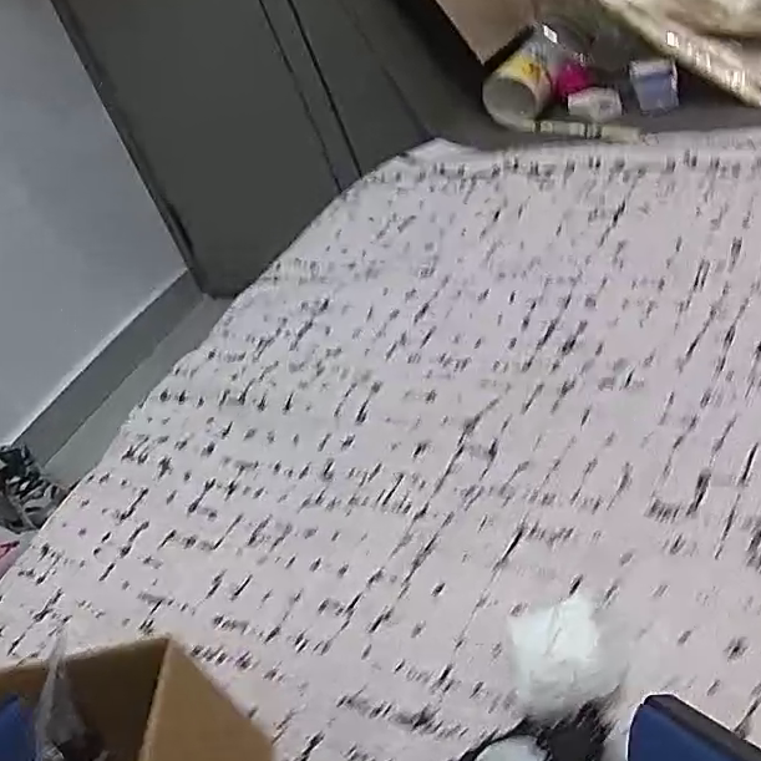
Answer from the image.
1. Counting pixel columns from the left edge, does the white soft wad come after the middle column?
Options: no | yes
yes
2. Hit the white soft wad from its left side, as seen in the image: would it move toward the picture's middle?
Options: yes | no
no
